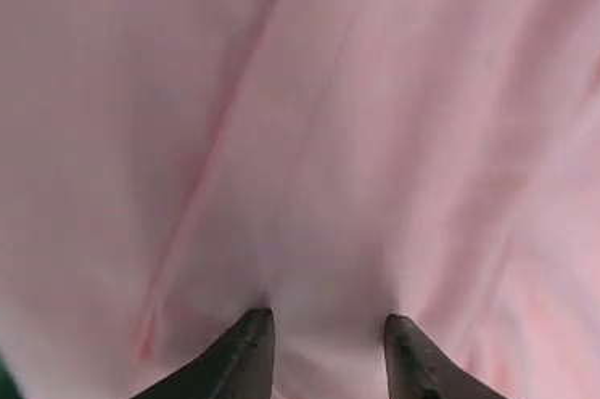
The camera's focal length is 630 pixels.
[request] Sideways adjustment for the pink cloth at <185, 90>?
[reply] Left: 2.9 centimetres.
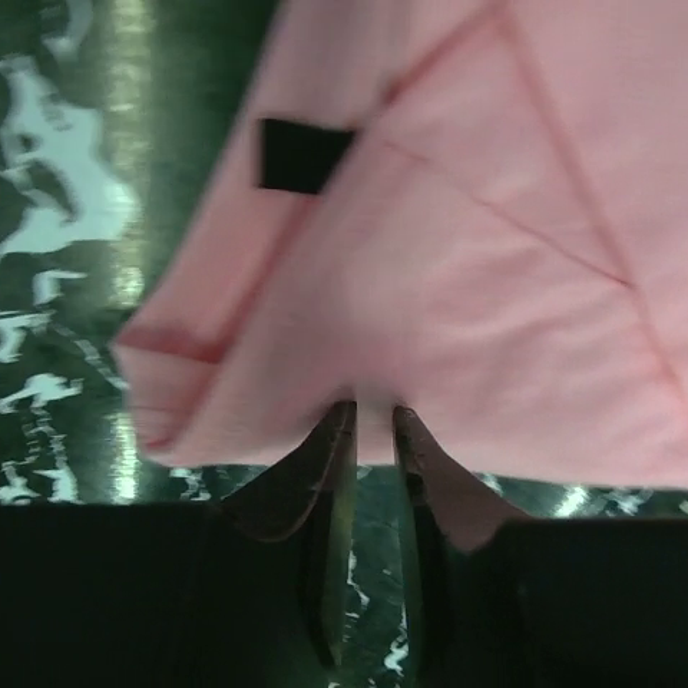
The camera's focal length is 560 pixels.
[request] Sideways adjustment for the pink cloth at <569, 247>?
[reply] Right: 5.4 centimetres.
